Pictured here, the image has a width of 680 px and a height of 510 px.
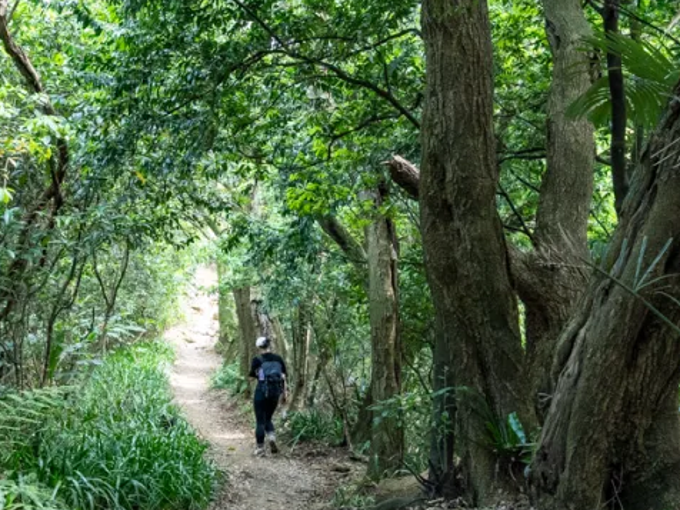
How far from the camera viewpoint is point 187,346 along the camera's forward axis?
36.7 m

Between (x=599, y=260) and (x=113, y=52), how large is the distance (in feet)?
16.8

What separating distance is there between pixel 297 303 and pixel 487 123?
9.42m

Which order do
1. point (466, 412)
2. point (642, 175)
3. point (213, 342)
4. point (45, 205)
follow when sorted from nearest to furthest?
point (642, 175) → point (466, 412) → point (45, 205) → point (213, 342)

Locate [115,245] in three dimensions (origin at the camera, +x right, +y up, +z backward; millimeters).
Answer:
(-3006, 129, -11883)

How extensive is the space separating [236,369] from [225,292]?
3.22 metres

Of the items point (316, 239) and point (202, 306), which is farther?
point (202, 306)

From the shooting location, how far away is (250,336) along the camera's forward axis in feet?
63.4

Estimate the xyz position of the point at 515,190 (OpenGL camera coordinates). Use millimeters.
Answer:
(1994, 739, -11110)

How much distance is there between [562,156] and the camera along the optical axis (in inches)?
283

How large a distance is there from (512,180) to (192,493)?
5.01 m

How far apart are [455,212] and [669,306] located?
1.51m

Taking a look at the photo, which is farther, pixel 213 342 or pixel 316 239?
pixel 213 342

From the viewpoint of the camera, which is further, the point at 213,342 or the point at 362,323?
the point at 213,342

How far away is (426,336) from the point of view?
38.6 ft

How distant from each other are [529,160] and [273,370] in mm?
4849

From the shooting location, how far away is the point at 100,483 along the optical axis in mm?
7735

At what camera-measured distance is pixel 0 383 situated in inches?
358

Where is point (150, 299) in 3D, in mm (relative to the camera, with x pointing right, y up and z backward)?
(-4224, -989, -19876)

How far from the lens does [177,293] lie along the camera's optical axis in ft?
81.2

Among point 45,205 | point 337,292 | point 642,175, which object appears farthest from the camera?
point 337,292

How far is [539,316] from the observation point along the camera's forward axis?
6.78 meters

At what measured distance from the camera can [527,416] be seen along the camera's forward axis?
6127 millimetres
